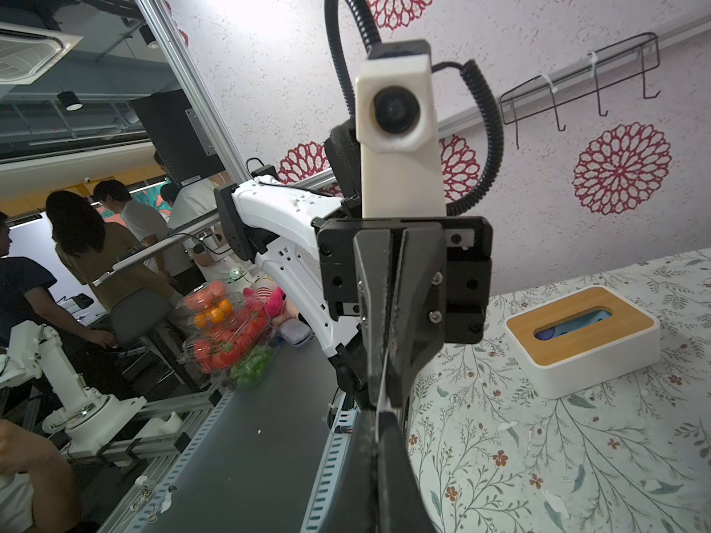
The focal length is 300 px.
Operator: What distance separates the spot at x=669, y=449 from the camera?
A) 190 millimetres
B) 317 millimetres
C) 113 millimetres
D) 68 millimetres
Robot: B
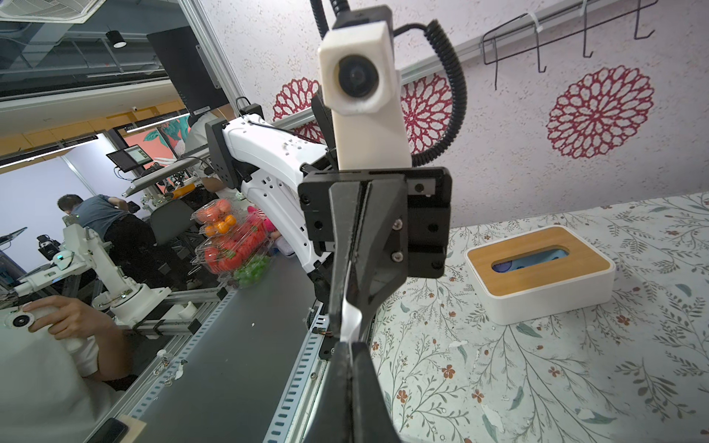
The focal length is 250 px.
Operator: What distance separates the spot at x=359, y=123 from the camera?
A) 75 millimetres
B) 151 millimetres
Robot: B
